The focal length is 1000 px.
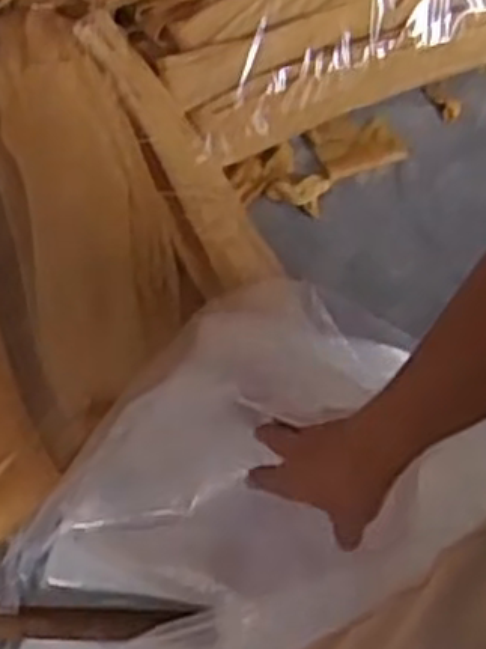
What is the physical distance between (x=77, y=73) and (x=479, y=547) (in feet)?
1.73

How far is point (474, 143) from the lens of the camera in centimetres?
99.4

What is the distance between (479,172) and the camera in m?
0.97

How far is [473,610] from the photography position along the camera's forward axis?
38.3 centimetres

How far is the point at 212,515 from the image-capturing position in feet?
2.56

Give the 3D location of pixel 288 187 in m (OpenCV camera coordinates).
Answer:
(0.043, -0.130, 0.952)

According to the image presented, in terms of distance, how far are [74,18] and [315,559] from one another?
500 millimetres

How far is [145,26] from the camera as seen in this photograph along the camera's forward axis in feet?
3.05

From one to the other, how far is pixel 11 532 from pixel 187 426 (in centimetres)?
14.3

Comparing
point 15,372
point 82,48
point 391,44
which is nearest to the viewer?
point 15,372

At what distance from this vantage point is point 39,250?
0.73 metres

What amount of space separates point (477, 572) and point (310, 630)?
0.874 feet

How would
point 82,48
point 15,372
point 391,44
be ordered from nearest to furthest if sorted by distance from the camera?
point 15,372, point 82,48, point 391,44

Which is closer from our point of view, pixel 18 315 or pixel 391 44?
pixel 18 315

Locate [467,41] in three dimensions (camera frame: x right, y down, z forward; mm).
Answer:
(215, -271, 952)

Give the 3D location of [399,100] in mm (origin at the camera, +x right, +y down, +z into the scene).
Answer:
(158, -226, 1005)

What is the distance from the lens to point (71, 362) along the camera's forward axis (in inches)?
28.22

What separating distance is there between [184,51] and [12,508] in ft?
1.44

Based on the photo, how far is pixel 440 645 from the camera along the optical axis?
1.180 ft

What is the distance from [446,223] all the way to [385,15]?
0.20 meters

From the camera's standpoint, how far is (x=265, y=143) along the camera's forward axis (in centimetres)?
95.8

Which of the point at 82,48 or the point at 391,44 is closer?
the point at 82,48
